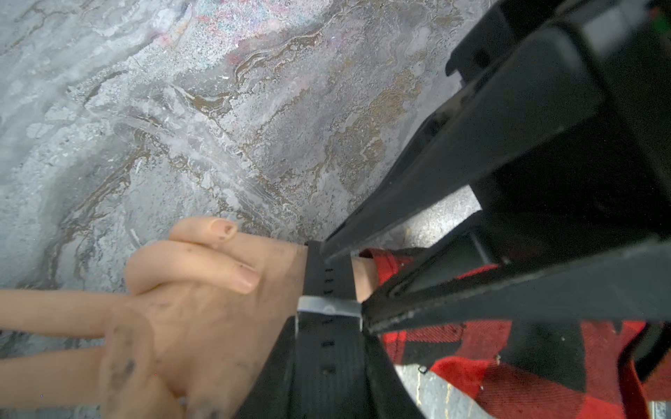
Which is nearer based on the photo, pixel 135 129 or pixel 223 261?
pixel 223 261

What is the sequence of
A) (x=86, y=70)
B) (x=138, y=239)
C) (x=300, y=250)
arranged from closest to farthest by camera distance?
(x=300, y=250) → (x=138, y=239) → (x=86, y=70)

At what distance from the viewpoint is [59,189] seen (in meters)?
0.159

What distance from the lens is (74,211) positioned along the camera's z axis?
0.514 ft

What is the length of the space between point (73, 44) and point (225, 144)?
5.58 inches

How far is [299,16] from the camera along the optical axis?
8.27 inches

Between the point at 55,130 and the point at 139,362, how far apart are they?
7.04 inches

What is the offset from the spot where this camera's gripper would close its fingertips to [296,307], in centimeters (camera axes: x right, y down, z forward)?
(-1.5, -0.7, 0.5)

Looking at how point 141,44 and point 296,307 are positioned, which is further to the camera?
point 141,44

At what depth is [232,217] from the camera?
0.167m

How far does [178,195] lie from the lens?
0.544ft

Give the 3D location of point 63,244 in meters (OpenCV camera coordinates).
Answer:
(-0.173, 0.028, 0.152)

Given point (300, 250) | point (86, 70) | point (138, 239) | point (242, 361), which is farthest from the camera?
point (86, 70)

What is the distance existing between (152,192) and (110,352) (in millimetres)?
105

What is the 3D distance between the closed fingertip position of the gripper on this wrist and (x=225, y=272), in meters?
0.051

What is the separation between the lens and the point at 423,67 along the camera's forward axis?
0.694 feet

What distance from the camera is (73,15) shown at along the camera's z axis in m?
0.187

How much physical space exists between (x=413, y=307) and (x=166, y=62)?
23.5 cm

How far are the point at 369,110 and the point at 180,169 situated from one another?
0.499 feet

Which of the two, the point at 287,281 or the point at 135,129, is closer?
the point at 287,281

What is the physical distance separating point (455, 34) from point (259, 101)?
19.5cm

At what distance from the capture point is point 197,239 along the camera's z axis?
111 mm

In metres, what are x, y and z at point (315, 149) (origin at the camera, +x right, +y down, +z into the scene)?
(-0.012, -0.036, 0.184)

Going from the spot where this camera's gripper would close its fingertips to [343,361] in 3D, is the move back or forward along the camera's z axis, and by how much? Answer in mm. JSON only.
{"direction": "back", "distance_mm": 28}

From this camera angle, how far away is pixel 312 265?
10.2 centimetres

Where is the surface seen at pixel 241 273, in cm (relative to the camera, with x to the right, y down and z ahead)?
(-3.9, 3.1, 10.4)

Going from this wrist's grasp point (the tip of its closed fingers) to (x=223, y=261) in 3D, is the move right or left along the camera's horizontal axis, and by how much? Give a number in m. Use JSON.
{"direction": "left", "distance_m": 0.048}
